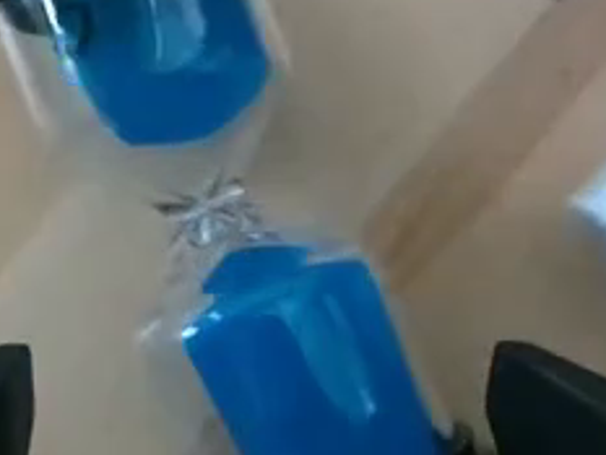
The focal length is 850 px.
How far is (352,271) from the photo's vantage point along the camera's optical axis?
0.111m

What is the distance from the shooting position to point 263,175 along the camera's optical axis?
14.0 centimetres

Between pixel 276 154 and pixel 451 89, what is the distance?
2.9cm

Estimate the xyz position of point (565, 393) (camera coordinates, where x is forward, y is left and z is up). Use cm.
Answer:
(9.3, -2.7, -1.8)

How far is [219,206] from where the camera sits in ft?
0.395

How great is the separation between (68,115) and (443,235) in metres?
0.062

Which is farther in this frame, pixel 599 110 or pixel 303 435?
pixel 599 110

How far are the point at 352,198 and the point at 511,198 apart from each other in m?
0.024

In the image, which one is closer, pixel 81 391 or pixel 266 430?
pixel 266 430

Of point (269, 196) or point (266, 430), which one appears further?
point (269, 196)

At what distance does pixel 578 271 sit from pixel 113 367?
0.252 feet

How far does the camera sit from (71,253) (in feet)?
0.471

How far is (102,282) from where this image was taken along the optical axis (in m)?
0.143

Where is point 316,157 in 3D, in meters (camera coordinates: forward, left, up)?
(0.139, -0.002, 0.011)

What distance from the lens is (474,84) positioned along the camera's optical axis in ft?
0.447

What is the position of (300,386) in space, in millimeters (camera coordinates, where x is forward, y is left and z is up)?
(106, 1, -20)

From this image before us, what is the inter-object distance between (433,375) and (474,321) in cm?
1.1

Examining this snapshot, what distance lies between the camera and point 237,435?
10.8cm

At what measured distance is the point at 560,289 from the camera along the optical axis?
0.135 m

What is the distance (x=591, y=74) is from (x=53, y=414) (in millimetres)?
104

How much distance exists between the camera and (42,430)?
14.4 centimetres
